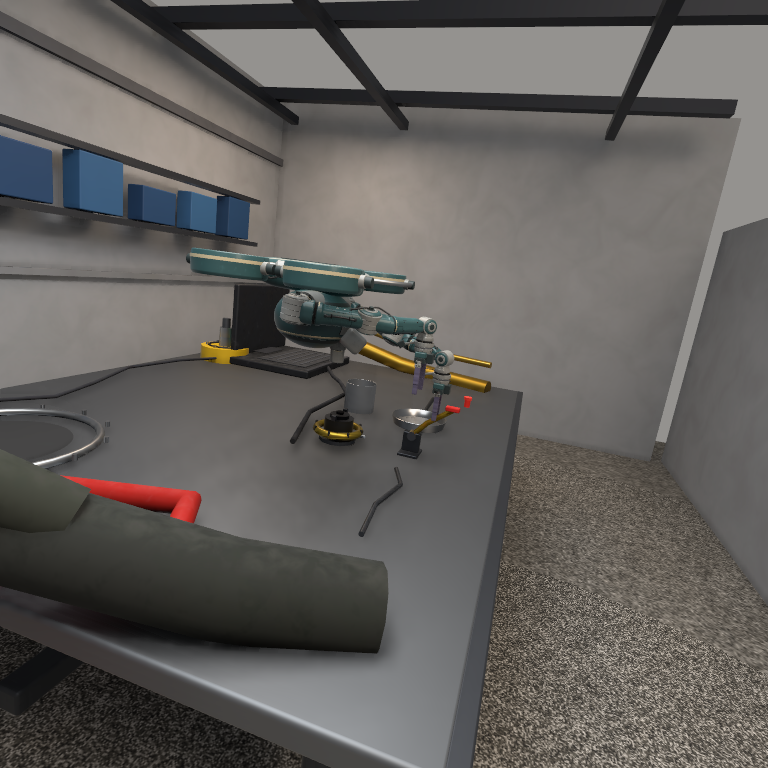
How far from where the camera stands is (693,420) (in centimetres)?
417.5

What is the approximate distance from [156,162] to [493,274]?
10.282 ft

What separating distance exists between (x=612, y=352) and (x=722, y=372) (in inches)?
40.89

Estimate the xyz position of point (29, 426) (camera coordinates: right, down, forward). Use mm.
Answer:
(-1238, 148, 1696)

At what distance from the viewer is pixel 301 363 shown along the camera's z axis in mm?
3060

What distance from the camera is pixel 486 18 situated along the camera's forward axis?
2.792 m

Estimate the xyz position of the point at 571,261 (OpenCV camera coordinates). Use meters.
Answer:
(1.799, -1.175, 4.660)

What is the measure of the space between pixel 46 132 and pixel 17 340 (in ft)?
3.983

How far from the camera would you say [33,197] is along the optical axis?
8.771 feet

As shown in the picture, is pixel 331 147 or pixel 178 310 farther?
pixel 331 147

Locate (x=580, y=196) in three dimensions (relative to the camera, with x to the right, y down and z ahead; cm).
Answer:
(183.7, -175.3, 453.9)

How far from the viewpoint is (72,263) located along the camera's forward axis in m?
3.209

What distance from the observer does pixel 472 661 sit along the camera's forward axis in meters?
0.908

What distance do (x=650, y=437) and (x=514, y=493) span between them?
1.996 meters

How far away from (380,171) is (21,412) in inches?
165.31

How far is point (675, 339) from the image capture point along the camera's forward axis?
14.816 feet

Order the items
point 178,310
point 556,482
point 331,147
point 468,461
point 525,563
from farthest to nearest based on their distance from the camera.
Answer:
1. point 331,147
2. point 178,310
3. point 556,482
4. point 525,563
5. point 468,461

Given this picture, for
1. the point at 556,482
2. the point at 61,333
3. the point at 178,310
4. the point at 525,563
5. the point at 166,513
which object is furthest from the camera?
the point at 178,310

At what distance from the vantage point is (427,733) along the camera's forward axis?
752 millimetres

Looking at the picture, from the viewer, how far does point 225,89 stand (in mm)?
4298

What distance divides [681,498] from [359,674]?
396.7 cm

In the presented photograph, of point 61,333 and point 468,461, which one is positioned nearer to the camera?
point 468,461

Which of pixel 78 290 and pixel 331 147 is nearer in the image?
pixel 78 290
